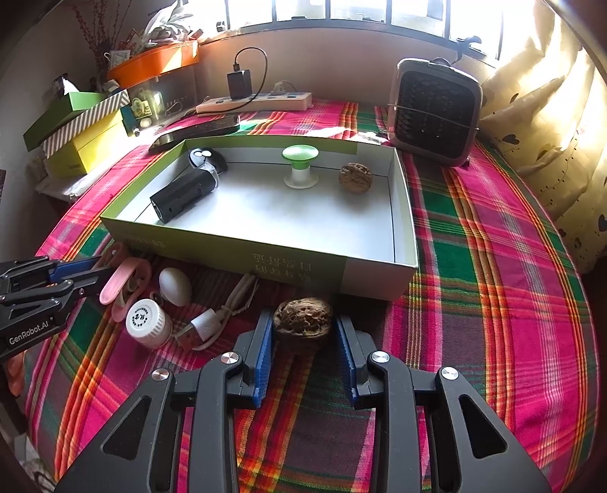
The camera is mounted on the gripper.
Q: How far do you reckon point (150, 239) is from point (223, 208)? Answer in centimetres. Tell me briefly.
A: Roughly 7.3 cm.
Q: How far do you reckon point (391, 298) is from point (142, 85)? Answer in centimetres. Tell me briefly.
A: Roughly 70.2 cm.
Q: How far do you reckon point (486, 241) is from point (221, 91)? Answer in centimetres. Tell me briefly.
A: Roughly 71.9 cm.
